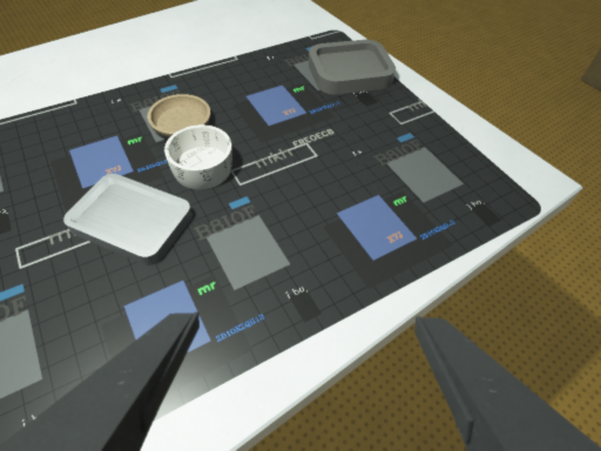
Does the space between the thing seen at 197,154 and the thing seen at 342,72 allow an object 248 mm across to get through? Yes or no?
no
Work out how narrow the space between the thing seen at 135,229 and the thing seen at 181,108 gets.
62 mm
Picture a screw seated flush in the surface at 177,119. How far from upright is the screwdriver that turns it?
0 degrees
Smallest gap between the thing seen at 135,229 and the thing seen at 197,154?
20 mm
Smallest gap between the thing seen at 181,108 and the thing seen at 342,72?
126 mm
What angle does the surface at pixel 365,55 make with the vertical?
88 degrees
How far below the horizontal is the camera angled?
53 degrees
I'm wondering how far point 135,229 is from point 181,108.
158 mm
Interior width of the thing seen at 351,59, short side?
59 mm
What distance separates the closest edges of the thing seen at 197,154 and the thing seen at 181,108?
10 mm
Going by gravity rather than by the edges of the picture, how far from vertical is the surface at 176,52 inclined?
90 degrees
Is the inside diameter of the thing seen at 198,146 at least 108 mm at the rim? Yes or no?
no
